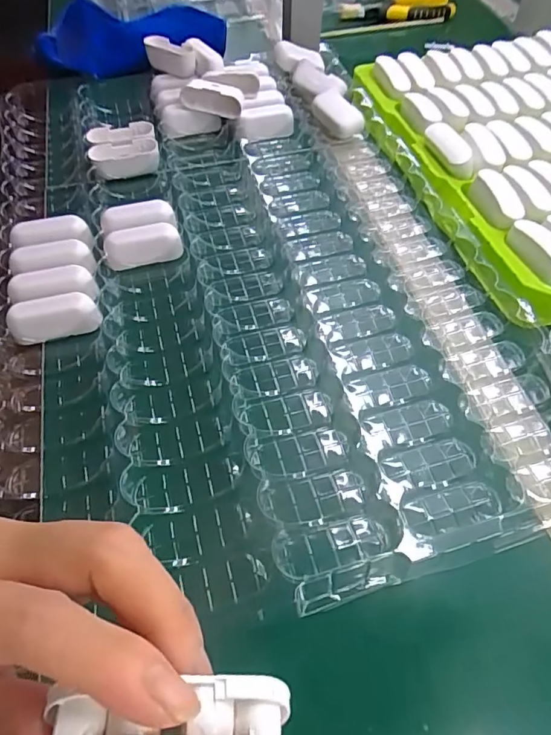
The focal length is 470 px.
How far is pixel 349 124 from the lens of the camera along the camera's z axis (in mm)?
508

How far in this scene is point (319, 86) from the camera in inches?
20.93

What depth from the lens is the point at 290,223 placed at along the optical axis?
0.444 m

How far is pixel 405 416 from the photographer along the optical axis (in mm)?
329

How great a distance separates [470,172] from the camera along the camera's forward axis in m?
0.445

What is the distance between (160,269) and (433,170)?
275 millimetres

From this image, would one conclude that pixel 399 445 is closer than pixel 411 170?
Yes

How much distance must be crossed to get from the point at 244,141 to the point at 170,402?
0.987 ft

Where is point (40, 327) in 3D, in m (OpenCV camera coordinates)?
(-0.175, -0.029, 0.352)

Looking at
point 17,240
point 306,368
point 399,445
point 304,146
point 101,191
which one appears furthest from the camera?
point 304,146

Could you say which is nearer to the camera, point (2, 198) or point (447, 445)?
point (447, 445)

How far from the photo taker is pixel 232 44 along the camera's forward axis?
0.703 meters

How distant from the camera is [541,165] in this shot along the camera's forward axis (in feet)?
1.460

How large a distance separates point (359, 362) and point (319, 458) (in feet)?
0.271

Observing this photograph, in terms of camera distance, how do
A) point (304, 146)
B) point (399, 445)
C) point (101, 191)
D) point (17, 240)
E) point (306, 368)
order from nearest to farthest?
point (399, 445) → point (306, 368) → point (17, 240) → point (101, 191) → point (304, 146)

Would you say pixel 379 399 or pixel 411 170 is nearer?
pixel 379 399

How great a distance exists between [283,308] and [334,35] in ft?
1.745

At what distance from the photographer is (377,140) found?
1.685 ft

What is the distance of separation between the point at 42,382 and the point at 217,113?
1.114 feet

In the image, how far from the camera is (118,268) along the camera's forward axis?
0.407 meters

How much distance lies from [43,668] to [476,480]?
0.868 ft

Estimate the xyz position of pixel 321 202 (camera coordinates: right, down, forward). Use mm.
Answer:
(44, -160, 458)

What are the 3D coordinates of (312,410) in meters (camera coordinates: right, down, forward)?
(0.026, 0.030, 0.336)
